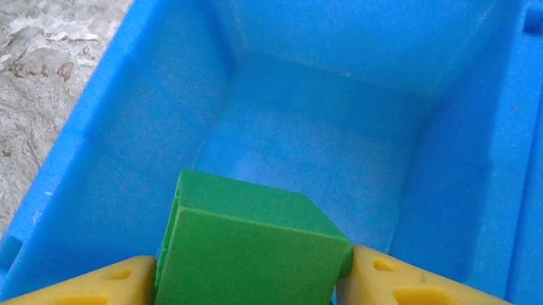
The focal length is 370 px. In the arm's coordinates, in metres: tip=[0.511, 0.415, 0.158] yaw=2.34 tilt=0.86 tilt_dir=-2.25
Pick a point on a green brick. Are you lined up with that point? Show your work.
Green brick: pixel (247, 282)
Going straight down, the gripper lands at: (247, 271)
Gap right in the image: about 0.001 m
Gap up in the image: about -0.003 m
Image right, in the arm's axes = (cos(yaw), sin(yaw)) = (cos(2.34), sin(2.34)) = (-0.696, 0.718)
Image up, in the arm's axes = (-sin(yaw), cos(yaw)) = (-0.718, -0.696)
Move = gap right * image right + gap up * image up = 0.001 * (-0.696, 0.718) + (-0.003) * (-0.718, -0.696) = (0.001, 0.003) m
Goal = tip + move = (0.511, 0.415) + (0.001, 0.003) = (0.512, 0.418) m
Distance to move = sqrt(0.001^2 + 0.003^2) = 0.003 m
Lined up (within 0.02 m)? 0.003 < 0.02, so yes
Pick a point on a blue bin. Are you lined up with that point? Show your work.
Blue bin: pixel (130, 95)
Going straight down, the gripper lands at: (247, 271)
Gap right in the image: about -0.053 m
Gap up in the image: about 0.072 m
Image right, in the arm's axes = (cos(yaw), sin(yaw)) = (cos(2.34), sin(2.34)) = (-0.696, 0.718)
Image up, in the arm's axes = (-sin(yaw), cos(yaw)) = (-0.718, -0.696)
Move = gap right * image right + gap up * image up = -0.053 * (-0.696, 0.718) + 0.072 * (-0.718, -0.696) = (-0.015, -0.088) m
Goal = tip + move = (0.511, 0.415) + (-0.015, -0.088) = (0.496, 0.327) m
Distance to move = sqrt((-0.015)^2 + (-0.088)^2) = 0.089 m
Lined up (within 0.02 m)? 0.089 >= 0.02, so no
